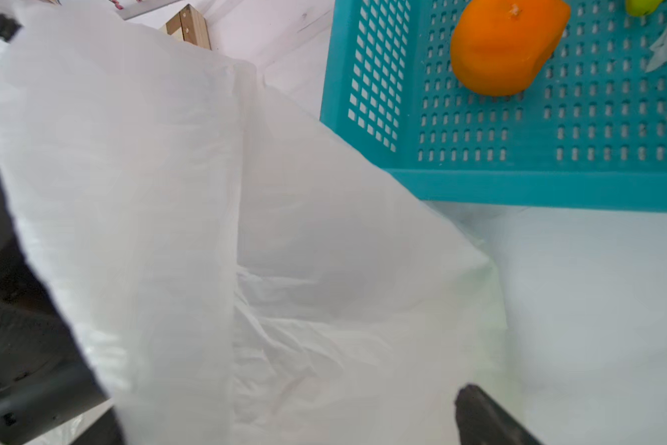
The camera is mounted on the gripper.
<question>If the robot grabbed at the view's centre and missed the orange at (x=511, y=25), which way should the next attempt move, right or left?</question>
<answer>Right.</answer>
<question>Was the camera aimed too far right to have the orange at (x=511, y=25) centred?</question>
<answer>No.</answer>
